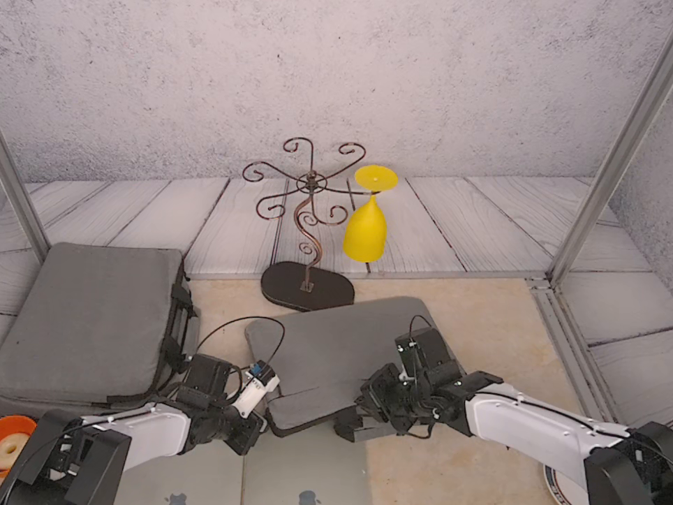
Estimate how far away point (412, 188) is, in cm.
110.5
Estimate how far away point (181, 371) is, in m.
1.051
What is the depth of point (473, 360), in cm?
107.9
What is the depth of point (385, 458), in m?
0.941
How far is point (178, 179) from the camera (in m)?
1.085
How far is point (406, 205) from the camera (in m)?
1.135
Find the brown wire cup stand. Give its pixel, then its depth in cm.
(308, 284), 118.0 cm
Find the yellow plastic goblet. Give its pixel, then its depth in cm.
(364, 225), 97.9 cm
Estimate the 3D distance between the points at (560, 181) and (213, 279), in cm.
77.3
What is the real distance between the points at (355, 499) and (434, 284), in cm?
55.6
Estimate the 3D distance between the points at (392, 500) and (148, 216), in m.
0.758
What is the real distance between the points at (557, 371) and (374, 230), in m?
0.479
